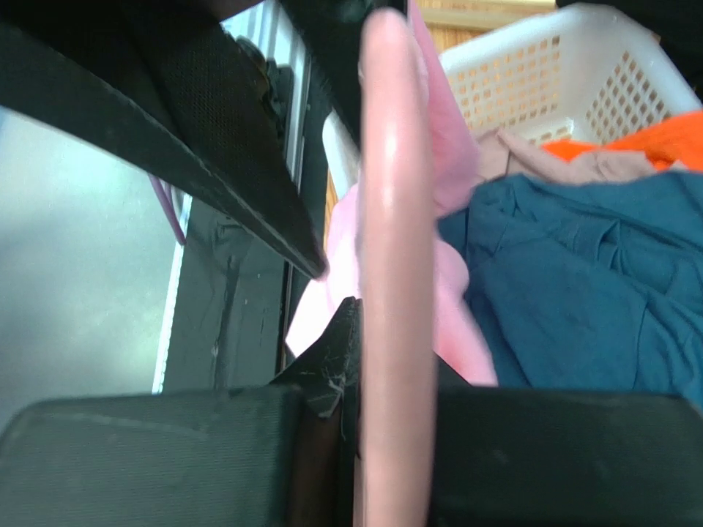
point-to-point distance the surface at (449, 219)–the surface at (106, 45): 13.9 inches
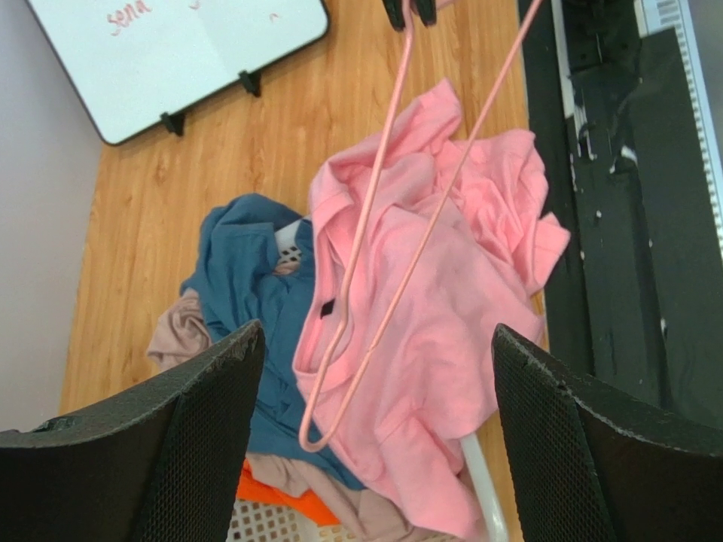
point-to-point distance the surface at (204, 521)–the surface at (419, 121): 20.0 inches
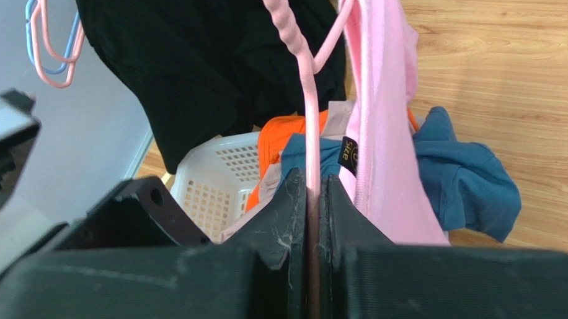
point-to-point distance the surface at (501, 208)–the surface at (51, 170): 27.5 inches
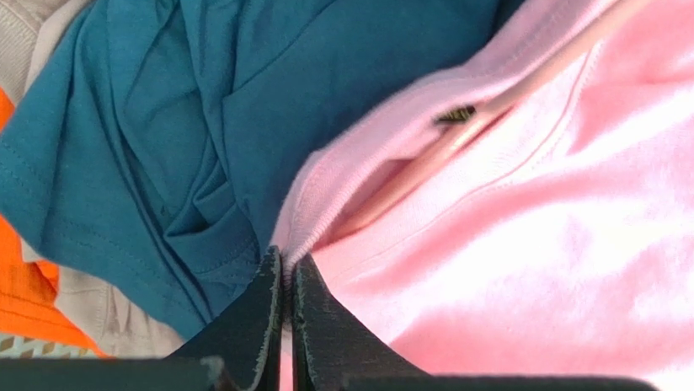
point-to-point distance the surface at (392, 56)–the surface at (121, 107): 4.1 inches
